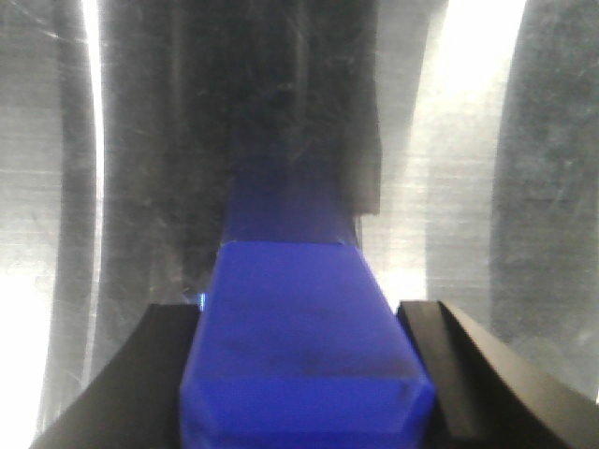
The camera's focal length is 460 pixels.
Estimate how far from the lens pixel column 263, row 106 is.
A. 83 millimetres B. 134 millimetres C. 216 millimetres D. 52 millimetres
B
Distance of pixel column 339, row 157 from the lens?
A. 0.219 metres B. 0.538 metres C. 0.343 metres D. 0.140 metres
D
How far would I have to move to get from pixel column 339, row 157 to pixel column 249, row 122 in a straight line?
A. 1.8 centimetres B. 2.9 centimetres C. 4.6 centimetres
B
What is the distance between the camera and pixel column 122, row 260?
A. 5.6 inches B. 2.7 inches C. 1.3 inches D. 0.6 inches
A
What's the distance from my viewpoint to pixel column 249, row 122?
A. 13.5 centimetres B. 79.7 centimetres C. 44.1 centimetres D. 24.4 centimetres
A
